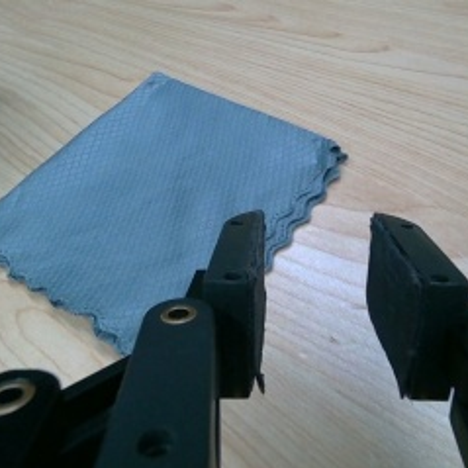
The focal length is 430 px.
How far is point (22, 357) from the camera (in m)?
0.154
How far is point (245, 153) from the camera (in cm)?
19.9
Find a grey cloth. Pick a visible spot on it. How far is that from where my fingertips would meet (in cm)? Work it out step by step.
Where the fingertips would meet: at (316, 259), depth ≈ 11.2 cm
Grey cloth: at (100, 232), depth ≈ 18.2 cm
Forward = object depth - fingertip depth = 18.2 - 11.2 = 7.0 cm
Right of the fingertips ≈ -8.7 cm
Down from the fingertips ≈ -0.8 cm
Distance = sqrt(forward^2 + right^2 + down^2) = sqrt(7.0^2 + (-8.7)^2 + (-0.8)^2) = 11.2 cm
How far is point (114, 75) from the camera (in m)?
0.260
